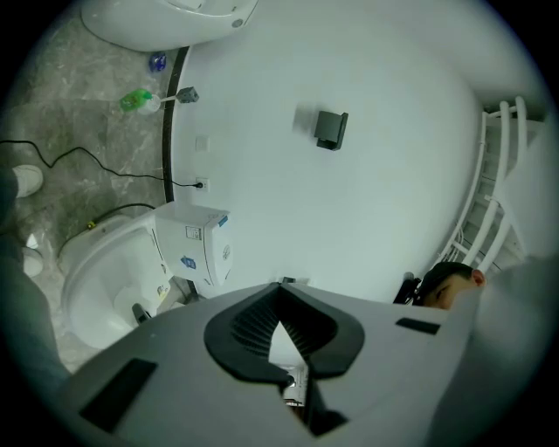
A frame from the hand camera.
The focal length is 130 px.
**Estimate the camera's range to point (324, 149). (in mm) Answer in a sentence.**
The camera sees point (324, 149) at a depth of 597 millimeters.

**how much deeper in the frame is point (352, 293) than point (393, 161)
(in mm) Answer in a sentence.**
The camera's distance to point (352, 293) is greater than its distance to point (393, 161) by 454 millimeters.

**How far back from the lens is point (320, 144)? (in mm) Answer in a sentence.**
Point (320, 144) has a depth from the camera of 582 millimeters.

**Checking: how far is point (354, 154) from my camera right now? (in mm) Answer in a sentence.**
The z-distance from the camera to point (354, 154) is 583 millimeters.

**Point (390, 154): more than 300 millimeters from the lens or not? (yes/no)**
yes

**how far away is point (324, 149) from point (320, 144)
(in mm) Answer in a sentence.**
The Euclidean distance from point (320, 144) to point (324, 149) measures 36 millimeters.

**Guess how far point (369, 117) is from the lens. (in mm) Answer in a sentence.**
Looking through the camera, point (369, 117) is about 476 millimeters away.

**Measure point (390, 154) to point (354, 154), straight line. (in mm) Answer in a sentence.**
Point (390, 154) and point (354, 154) are 223 millimeters apart.

